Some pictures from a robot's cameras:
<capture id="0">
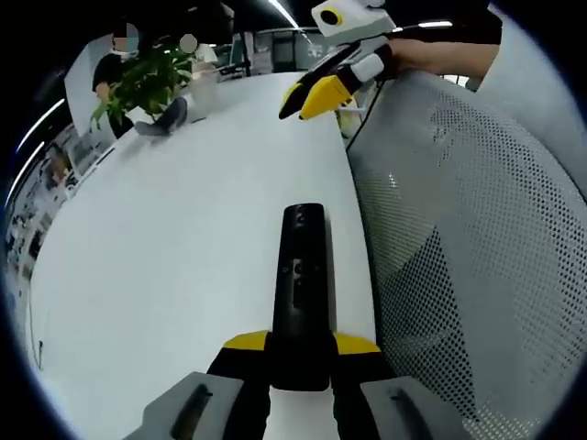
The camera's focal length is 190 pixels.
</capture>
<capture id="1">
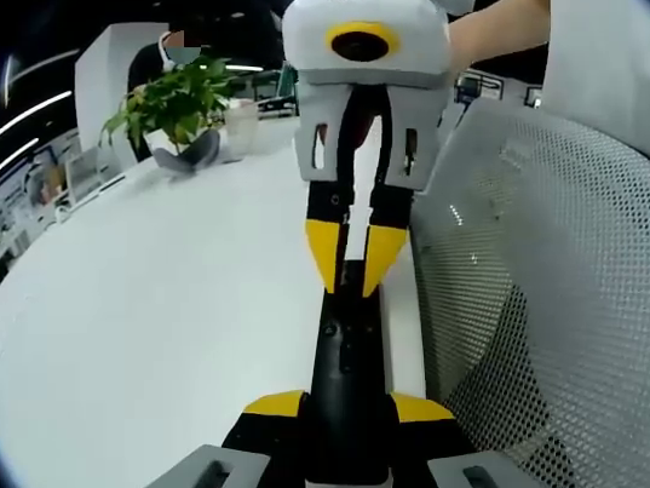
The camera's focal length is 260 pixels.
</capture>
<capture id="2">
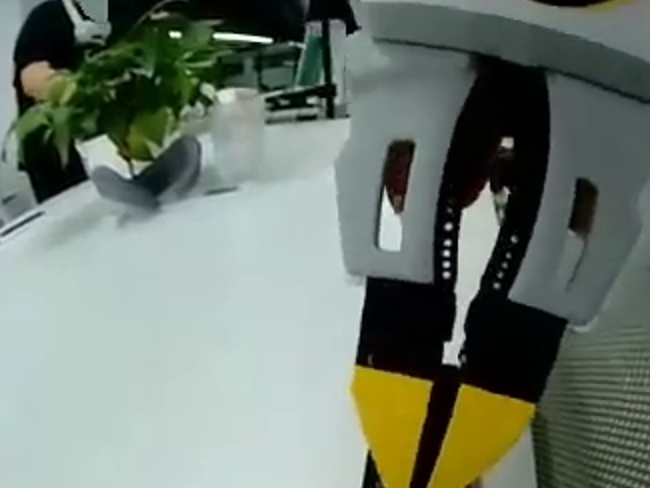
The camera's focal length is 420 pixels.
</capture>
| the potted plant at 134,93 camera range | 22.2in |
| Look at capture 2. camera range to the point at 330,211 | 17.9in |
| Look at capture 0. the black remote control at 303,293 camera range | 4.7in |
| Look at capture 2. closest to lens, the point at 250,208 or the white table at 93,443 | the white table at 93,443 |
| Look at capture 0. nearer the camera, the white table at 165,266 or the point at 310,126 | the white table at 165,266 |
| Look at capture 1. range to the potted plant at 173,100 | 18.0in |
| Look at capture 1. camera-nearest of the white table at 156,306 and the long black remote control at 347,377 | the long black remote control |
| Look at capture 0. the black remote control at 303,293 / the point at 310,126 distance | 12.4in |
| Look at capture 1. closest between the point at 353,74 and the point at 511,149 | the point at 353,74 |
